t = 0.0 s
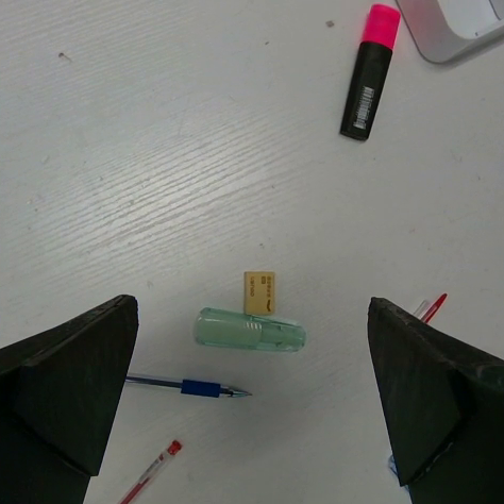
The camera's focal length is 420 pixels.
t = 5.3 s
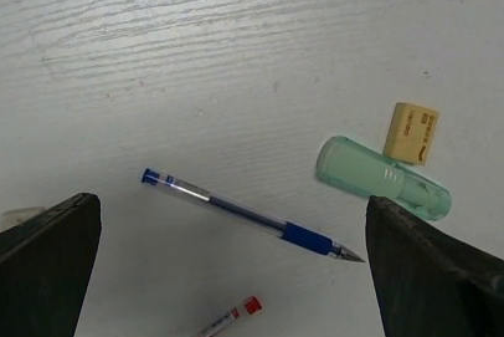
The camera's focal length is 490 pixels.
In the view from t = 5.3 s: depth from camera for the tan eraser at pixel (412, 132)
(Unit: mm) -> 275 mm
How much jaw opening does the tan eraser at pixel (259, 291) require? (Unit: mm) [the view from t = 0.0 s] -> 23 mm
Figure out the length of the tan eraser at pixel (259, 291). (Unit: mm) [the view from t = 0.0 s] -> 33 mm
